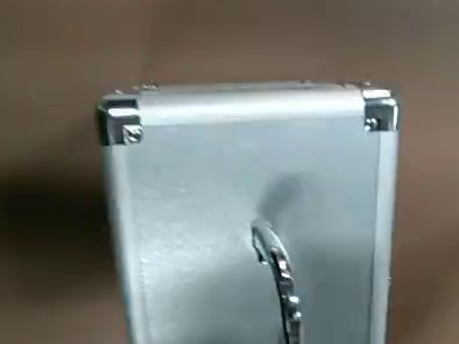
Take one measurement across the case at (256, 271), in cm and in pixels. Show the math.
Real span ≈ 15.0 cm
Opposite edges: (122, 289), (389, 254)
Span in the image = √((389 - 122)² + (289 - 254)²) = 269 px
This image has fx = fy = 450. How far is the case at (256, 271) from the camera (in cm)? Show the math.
Depth = focal length × real span / span in the image = 450 × 15.0 / 269 = 25.1 cm
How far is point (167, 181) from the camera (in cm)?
22.8
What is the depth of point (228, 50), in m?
0.36
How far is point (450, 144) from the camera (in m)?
0.41
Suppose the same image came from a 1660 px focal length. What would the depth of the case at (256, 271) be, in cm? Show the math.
Depth = focal length × real span / span in the image = 1660 × 15.0 / 269 = 92.6 cm
